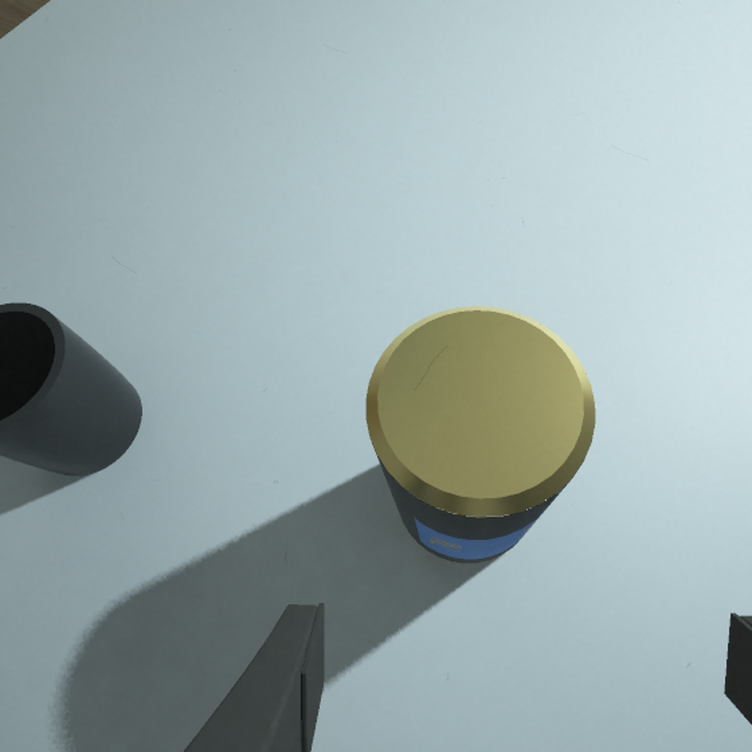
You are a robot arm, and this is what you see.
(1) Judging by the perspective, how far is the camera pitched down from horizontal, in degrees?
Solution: 64 deg
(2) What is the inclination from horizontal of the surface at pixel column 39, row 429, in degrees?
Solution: 90 deg
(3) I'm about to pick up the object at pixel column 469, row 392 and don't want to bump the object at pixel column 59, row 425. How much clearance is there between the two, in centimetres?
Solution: 14.4 centimetres
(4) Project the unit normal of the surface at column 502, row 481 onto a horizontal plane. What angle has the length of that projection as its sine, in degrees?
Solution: 0 deg
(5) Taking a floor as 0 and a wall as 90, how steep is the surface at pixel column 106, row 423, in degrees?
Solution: 87 deg
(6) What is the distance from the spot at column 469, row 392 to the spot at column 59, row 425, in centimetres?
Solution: 19.1 centimetres
